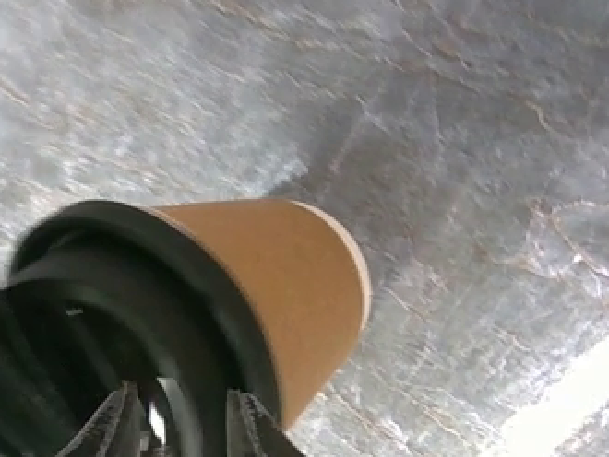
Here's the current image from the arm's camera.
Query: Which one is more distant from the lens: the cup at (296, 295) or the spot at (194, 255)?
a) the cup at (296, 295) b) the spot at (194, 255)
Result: a)
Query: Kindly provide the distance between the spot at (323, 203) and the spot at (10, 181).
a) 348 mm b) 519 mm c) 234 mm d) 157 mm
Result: d)
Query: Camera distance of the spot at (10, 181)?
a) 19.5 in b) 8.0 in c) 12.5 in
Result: c)
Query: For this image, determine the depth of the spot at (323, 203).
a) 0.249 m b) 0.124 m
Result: a)
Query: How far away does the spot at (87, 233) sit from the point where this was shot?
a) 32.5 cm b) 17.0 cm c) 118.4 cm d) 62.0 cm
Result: b)
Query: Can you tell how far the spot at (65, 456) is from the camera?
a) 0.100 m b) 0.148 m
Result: a)
